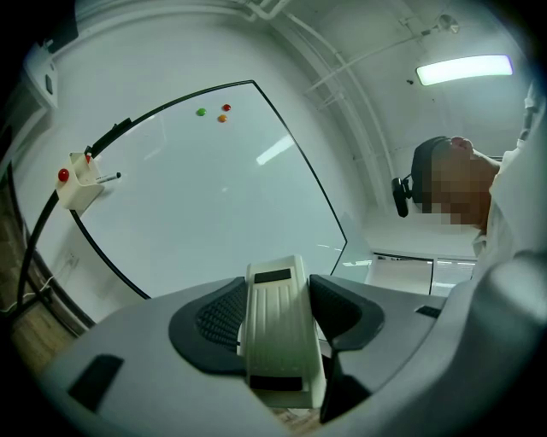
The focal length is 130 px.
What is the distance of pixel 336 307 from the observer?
61mm

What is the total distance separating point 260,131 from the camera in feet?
1.608

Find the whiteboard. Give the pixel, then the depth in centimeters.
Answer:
(214,206), 39.5 centimeters

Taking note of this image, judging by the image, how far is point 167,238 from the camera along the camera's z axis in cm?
31.1

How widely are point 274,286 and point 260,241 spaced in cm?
40.9

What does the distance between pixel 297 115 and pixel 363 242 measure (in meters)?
1.812

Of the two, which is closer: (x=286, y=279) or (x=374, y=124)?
(x=286, y=279)

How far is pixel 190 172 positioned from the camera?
1.143ft

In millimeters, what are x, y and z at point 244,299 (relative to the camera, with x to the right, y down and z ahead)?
(-23, 63, 86)

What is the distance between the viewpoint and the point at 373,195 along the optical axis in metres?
2.119

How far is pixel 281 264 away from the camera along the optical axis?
103mm

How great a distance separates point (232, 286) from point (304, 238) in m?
0.597

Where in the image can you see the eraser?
[273, 341]

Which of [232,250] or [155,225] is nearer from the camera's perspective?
[155,225]

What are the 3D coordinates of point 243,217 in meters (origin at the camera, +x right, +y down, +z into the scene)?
(-0.114, 0.003, 0.454)

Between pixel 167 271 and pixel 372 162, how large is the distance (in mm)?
2401

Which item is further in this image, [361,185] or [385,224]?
[361,185]

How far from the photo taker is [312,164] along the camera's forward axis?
1324 millimetres

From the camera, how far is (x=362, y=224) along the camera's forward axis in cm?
206.2
